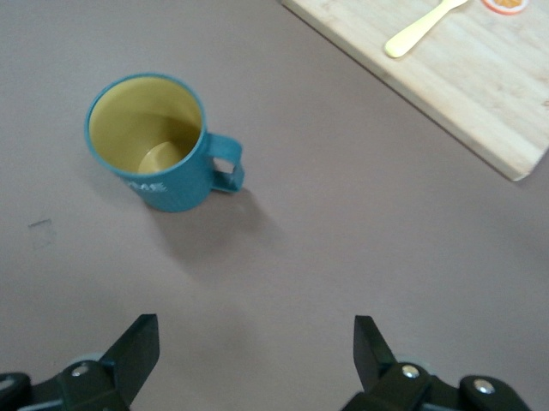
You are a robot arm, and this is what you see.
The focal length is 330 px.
cup pixel: (154, 140)
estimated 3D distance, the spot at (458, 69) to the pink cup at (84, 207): Pink cup not found
